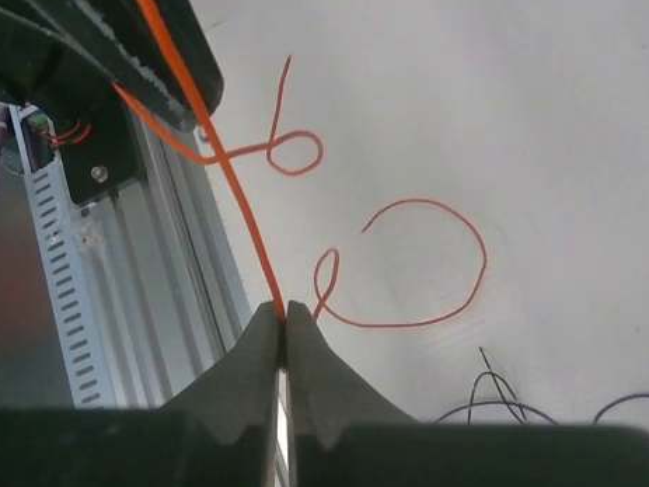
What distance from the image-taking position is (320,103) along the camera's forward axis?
1.375ft

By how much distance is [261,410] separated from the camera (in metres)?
0.082

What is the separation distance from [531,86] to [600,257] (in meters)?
0.123

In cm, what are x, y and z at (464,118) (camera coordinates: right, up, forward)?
(9.6, 8.6, 38.8)

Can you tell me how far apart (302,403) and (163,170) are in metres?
0.387

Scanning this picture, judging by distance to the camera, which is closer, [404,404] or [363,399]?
[363,399]

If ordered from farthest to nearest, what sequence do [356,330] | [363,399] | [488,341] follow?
[356,330] > [488,341] > [363,399]

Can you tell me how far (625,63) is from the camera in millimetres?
368

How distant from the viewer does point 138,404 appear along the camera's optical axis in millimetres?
402

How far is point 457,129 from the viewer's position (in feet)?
1.271

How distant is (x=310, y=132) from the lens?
41.6 cm

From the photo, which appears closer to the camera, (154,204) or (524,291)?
(524,291)

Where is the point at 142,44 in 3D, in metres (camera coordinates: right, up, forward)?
(-0.033, 0.036, 0.097)

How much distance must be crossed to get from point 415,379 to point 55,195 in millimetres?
339

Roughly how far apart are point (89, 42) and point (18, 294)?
1.391 feet

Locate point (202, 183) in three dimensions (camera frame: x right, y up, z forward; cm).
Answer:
(-9.7, 4.8, 43.1)

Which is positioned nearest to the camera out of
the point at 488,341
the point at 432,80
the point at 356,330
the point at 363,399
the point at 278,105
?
the point at 363,399

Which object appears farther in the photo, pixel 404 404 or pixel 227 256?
pixel 227 256

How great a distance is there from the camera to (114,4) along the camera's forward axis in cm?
9.1

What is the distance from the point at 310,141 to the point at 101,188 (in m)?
0.178

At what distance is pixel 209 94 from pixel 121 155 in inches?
14.47

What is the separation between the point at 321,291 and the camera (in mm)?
387

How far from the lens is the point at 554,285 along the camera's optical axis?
1.148ft
